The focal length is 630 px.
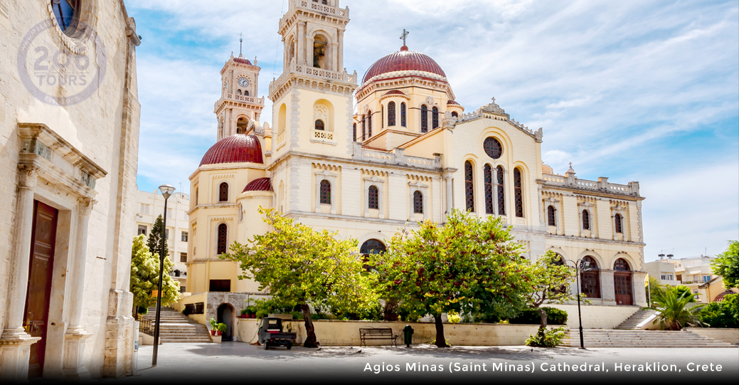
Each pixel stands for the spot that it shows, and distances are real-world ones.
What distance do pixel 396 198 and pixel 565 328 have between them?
12330 millimetres

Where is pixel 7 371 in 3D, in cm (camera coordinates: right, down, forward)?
(-594, 294, 1033)

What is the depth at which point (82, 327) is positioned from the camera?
518 inches

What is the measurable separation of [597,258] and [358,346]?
79.5ft

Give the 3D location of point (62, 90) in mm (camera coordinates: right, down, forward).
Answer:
(-6024, -1999, 12375)

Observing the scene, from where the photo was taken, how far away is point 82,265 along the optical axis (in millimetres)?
12977

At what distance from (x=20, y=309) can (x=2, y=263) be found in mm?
926

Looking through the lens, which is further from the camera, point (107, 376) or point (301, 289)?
point (301, 289)

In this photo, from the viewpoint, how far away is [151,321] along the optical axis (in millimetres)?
30969

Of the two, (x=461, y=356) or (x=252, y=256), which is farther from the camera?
(x=252, y=256)

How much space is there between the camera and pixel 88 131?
13.6 meters

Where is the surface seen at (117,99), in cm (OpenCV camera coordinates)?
(-611, -224, 1525)

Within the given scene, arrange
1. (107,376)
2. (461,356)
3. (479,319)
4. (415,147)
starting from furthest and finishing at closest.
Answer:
(415,147)
(479,319)
(461,356)
(107,376)

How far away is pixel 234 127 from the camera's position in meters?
57.5

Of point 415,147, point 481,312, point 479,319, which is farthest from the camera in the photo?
point 415,147

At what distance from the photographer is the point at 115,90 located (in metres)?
15.2

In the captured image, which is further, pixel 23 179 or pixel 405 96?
pixel 405 96

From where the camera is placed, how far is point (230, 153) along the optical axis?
43.3 m

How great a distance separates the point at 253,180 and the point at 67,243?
2754cm

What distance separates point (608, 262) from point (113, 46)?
127 feet

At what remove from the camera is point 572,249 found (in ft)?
144

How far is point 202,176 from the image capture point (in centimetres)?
4316

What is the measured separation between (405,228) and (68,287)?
1026 inches
